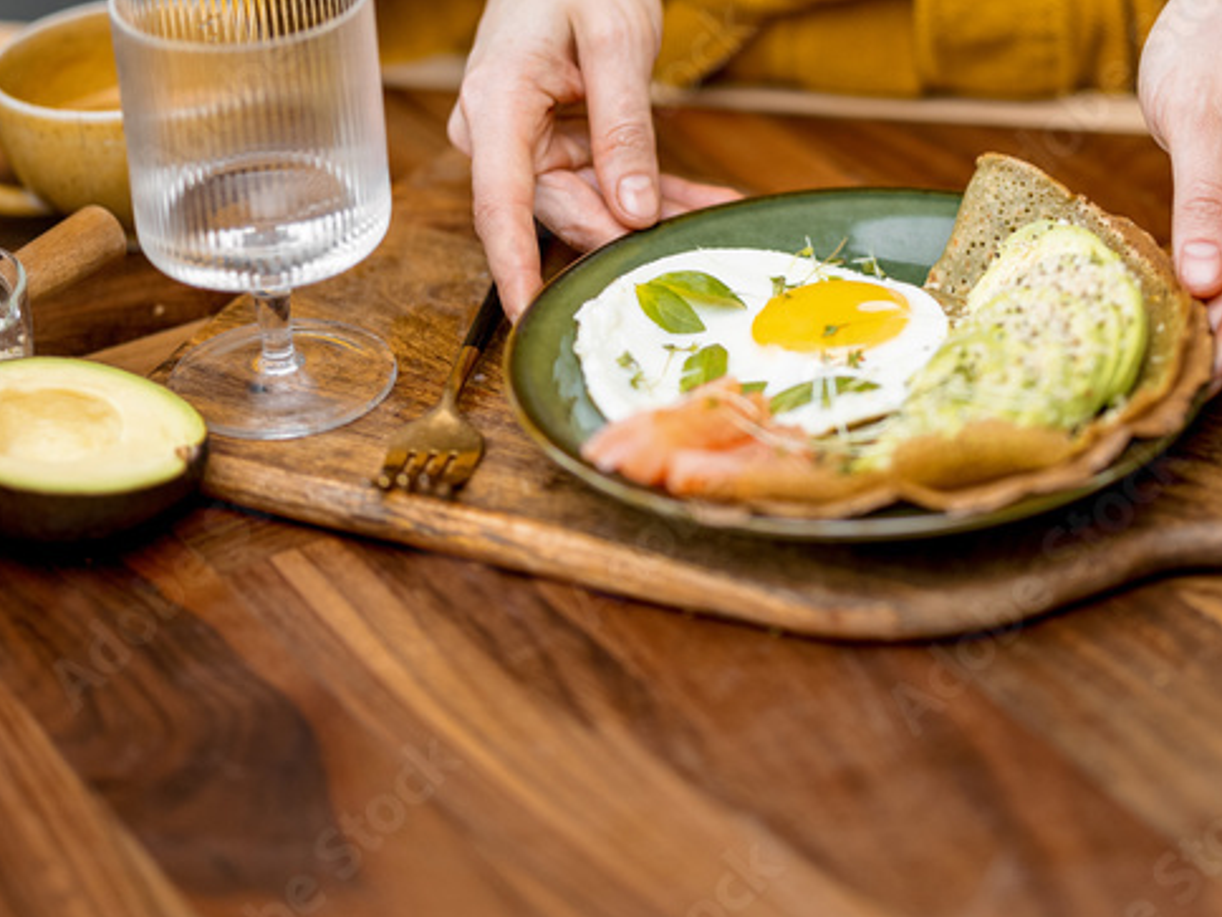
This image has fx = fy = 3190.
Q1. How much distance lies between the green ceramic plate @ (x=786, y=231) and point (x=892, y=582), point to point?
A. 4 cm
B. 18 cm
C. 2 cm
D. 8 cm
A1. B

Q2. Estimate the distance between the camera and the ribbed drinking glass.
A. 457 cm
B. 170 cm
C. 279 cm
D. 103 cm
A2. D

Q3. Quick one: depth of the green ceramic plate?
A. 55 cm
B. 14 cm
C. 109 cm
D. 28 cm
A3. C

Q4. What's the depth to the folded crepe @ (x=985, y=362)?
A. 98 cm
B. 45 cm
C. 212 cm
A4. A

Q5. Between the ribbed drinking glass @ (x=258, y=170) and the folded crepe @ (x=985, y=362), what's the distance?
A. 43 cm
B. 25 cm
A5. B

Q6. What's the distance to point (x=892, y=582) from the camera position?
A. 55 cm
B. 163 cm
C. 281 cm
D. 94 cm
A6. D

